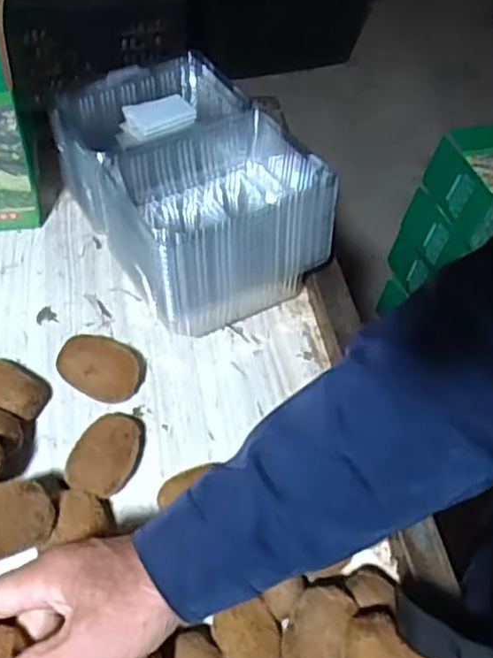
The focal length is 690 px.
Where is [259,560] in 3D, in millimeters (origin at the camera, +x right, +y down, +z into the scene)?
(7, 124, 386)

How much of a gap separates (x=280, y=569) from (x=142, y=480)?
182 millimetres

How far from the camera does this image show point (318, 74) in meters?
1.906

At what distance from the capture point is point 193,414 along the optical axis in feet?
1.925

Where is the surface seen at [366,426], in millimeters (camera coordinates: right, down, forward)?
(65, 52, 386)

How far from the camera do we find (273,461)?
39.0 centimetres

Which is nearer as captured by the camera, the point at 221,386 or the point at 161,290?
the point at 161,290

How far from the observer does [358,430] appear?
1.268ft

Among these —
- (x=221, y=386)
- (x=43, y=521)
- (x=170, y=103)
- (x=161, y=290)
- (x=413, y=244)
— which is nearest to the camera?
(x=43, y=521)

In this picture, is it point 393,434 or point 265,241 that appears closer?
point 393,434

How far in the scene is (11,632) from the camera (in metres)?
0.396

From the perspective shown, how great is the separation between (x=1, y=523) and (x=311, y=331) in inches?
12.36

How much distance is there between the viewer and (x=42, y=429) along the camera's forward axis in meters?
0.575

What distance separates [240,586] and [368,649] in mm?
96

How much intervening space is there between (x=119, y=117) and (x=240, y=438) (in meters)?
0.329

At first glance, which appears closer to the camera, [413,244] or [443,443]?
[443,443]

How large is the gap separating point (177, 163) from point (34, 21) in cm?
101.4

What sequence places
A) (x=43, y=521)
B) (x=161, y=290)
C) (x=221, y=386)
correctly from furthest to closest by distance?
(x=221, y=386), (x=161, y=290), (x=43, y=521)

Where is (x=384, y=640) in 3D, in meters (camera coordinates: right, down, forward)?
(0.081, 0.184, 0.434)

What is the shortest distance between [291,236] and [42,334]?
24.2 cm

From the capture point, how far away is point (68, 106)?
650 millimetres

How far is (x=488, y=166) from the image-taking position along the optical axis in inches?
45.24

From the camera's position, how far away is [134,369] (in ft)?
1.910
